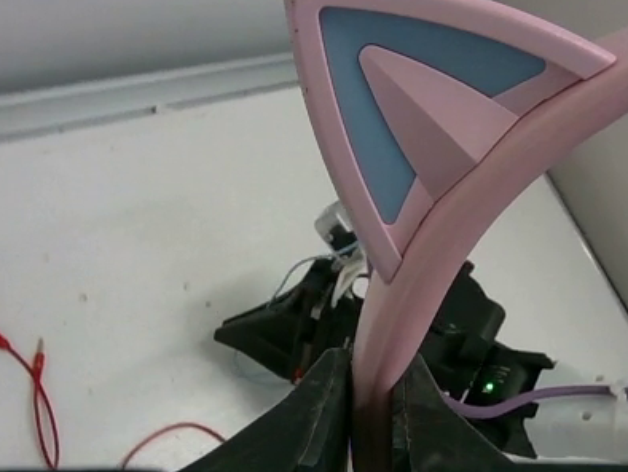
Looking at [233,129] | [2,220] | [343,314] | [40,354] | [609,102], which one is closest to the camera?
[609,102]

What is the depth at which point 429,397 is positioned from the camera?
0.106 metres

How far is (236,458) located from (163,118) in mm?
630

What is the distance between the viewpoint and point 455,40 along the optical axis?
0.343ft

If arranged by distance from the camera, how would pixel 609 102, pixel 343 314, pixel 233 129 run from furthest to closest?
pixel 233 129
pixel 343 314
pixel 609 102

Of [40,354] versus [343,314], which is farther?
[40,354]

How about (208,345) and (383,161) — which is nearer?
(383,161)

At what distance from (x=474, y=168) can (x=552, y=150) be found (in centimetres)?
1.3

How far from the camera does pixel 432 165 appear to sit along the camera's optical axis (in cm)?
10.9

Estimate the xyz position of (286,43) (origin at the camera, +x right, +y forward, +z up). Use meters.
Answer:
(-0.032, 0.809, 0.238)

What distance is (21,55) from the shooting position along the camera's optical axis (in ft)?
2.060

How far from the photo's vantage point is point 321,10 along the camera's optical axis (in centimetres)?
10.6

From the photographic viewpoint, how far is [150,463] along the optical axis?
0.529 metres

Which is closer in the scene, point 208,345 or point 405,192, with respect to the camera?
point 405,192

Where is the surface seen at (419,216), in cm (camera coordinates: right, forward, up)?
(1.9, 11.3, 0.4)

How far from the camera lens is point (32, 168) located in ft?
1.982

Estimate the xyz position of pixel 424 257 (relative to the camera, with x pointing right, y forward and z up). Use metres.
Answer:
(0.020, 0.110, -0.004)

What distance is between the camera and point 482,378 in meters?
0.460

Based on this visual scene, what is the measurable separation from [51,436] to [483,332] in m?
0.352

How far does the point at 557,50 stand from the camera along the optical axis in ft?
0.331

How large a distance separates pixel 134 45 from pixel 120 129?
0.322 feet

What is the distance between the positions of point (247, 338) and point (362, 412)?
0.433 meters

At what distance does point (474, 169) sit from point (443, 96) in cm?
1.3
